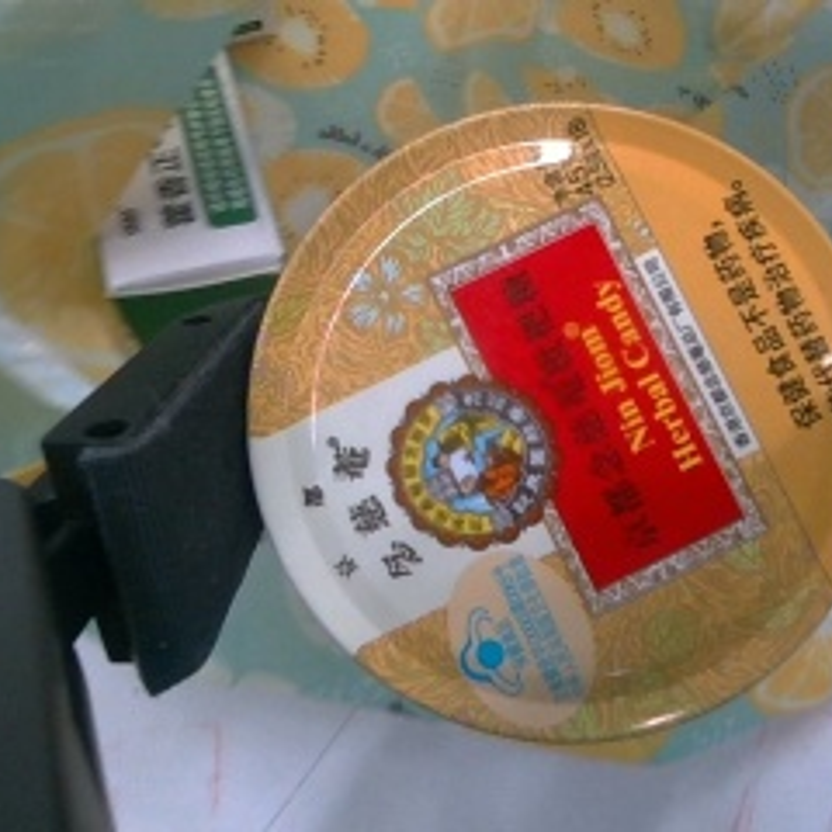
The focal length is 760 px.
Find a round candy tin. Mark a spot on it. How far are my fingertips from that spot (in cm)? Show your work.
Where the fingertips would meet: at (536, 383), depth ≈ 10.8 cm
Round candy tin: at (566, 417), depth ≈ 8.2 cm
Ahead = object depth − fingertip depth = 8.2 − 10.8 = -2.6 cm
Right of the fingertips ≈ 0.2 cm
Down from the fingertips ≈ 0.5 cm
Distance = √(ahead² + right² + down²) = √((-2.6)² + 0.2² + 0.5²) = 2.7 cm
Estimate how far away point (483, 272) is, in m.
0.084
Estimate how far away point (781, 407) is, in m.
0.084
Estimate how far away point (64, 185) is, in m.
0.114
